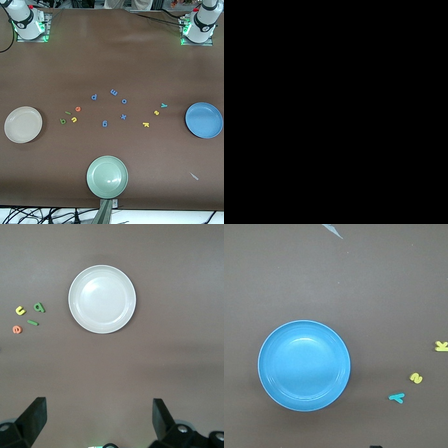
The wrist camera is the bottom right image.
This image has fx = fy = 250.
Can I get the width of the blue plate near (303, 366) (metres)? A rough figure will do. 0.20 metres.
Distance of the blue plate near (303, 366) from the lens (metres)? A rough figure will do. 0.56 metres.
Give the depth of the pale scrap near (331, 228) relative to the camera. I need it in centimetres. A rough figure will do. 53 centimetres.
